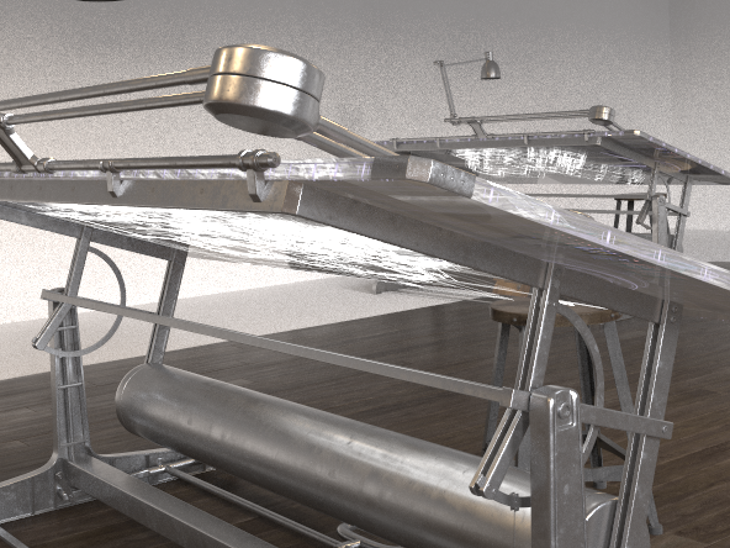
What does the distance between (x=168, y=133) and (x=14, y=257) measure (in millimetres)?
1203

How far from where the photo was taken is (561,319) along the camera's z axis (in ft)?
8.10

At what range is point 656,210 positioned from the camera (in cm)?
543

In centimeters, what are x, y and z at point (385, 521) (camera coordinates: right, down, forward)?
(4, 45, 200)

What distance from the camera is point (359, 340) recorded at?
510cm

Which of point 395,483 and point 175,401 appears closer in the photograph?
point 395,483

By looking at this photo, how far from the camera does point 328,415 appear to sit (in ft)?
7.52

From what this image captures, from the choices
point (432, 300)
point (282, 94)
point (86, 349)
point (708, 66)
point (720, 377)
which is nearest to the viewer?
point (282, 94)

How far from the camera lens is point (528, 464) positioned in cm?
250

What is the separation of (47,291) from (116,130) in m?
3.85

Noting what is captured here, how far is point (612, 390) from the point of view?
12.8ft

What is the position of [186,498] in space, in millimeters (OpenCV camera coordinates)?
(-476, 596, 2942)

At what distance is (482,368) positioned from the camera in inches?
172

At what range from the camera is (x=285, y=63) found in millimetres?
1065

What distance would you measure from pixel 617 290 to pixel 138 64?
17.4ft

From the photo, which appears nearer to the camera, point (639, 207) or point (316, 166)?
point (316, 166)

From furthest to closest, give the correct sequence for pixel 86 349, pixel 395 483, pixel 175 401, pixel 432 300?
pixel 432 300
pixel 86 349
pixel 175 401
pixel 395 483

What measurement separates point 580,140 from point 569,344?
1.12 meters

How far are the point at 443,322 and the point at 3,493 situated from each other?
2979 millimetres

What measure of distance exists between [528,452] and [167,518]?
0.82 metres

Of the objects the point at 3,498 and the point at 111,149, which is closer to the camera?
the point at 3,498

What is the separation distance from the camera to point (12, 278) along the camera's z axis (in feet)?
20.1

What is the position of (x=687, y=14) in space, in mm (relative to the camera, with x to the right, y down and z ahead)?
(2797, -2252, 9399)
